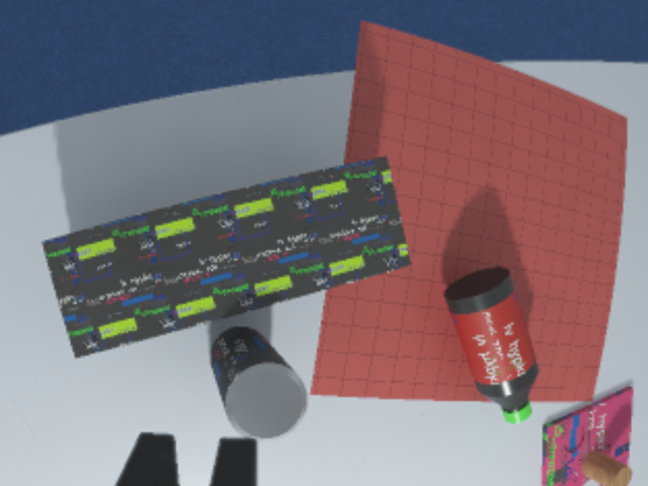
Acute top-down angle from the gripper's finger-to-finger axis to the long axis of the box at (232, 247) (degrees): 15 deg
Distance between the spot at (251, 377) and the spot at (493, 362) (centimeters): 24.4cm
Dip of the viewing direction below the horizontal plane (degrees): 73 deg
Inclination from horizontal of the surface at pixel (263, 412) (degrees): 0 deg
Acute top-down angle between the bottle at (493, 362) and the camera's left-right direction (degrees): 65 deg
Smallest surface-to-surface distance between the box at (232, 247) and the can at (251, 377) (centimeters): 2.8cm
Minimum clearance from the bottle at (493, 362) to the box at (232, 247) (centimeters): 8.1cm
